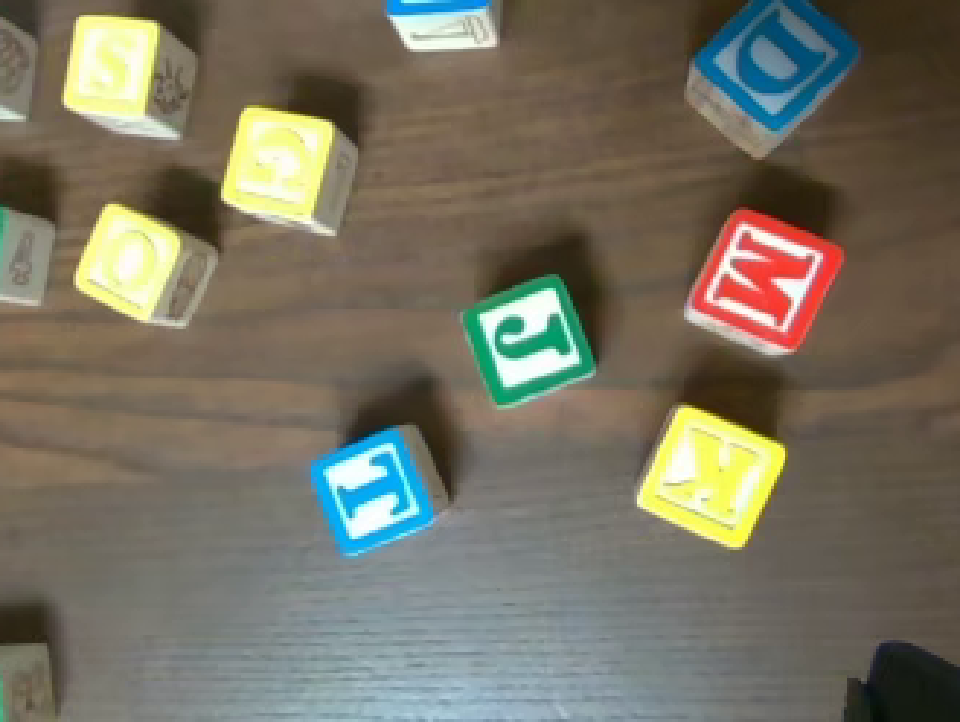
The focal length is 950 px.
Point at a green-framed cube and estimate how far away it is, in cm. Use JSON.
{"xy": [536, 356], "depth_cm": 26.3}
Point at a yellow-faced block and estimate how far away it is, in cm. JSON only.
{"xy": [717, 461], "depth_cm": 25.0}
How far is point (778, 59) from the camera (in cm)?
24.4
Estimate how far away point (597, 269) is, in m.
0.287
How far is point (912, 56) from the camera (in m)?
0.263
